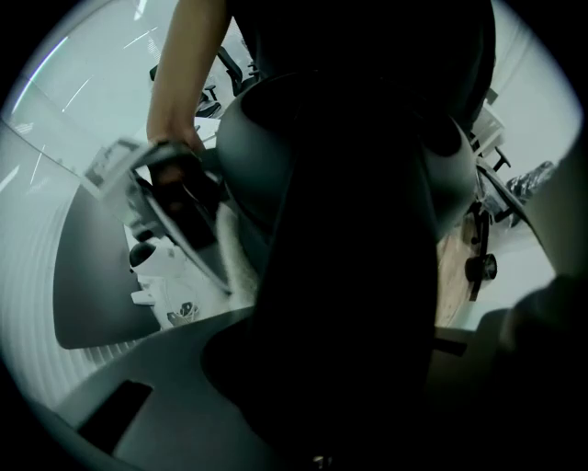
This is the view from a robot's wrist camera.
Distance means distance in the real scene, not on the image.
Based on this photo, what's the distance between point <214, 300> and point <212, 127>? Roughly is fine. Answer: 582 mm or so.
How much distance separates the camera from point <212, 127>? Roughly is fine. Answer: It's about 402 mm away.
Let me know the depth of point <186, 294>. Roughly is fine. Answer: Depth: 246 mm.
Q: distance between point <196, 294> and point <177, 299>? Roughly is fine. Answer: Looks like 63 mm.
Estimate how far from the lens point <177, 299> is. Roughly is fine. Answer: Maybe 245 mm.
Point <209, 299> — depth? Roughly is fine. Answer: Estimated at 238 mm.
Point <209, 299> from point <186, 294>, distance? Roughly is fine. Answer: It comes to 67 mm.
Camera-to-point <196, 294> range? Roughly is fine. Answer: Maybe 243 mm.
